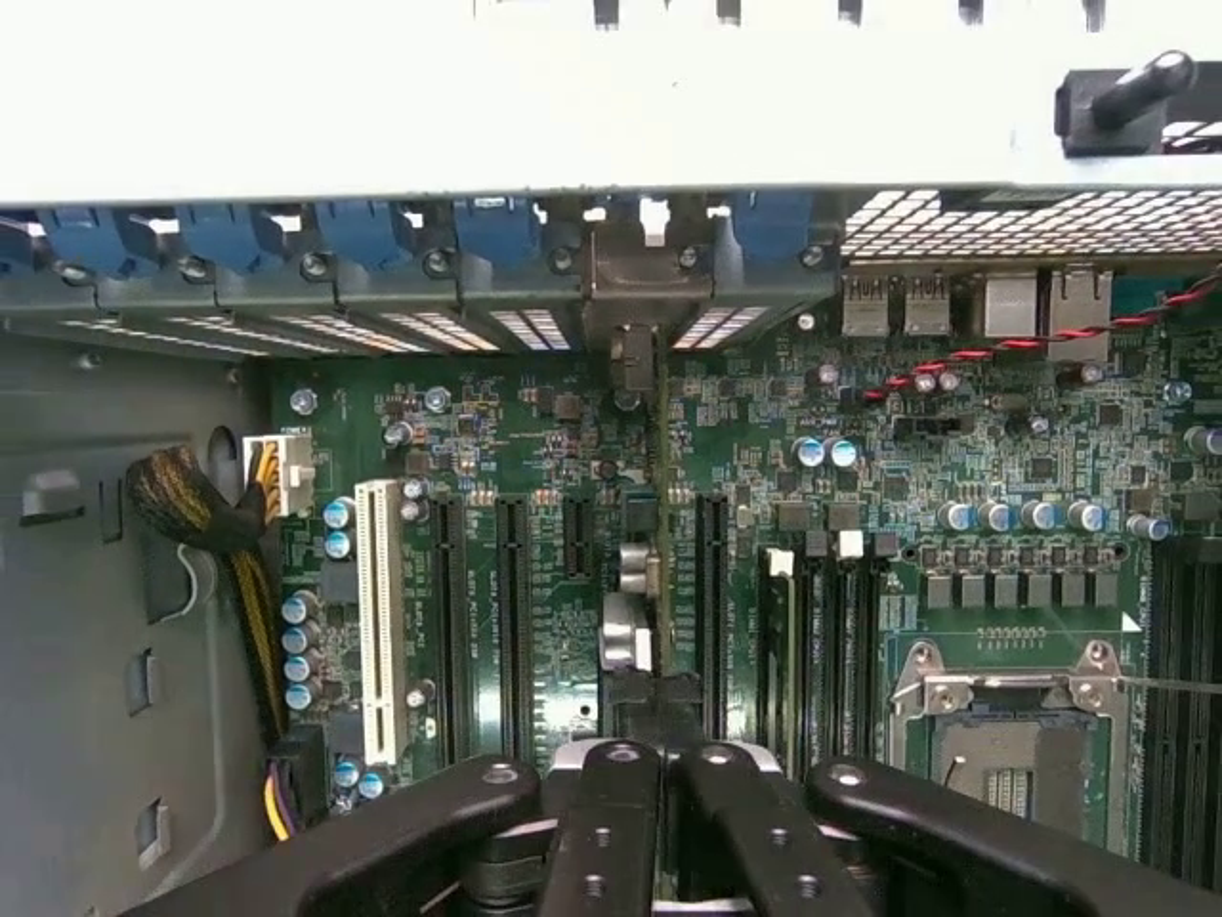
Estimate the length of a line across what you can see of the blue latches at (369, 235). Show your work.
True size ~ 1.1 cm
Edges: (321, 235), (396, 235)
Size in pixels = 396 - 321 = 75 px
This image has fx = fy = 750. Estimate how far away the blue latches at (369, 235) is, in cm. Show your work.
Distance from the camera = focal length * true size / size in pixels = 750 * 1.1 / 75 = 11.0 cm
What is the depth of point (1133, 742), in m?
0.239
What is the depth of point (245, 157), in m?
0.081
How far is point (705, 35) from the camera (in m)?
0.080
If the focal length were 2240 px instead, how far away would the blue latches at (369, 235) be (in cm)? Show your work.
Distance from the camera = focal length * true size / size in pixels = 2240 * 1.1 / 75 = 32.9 cm
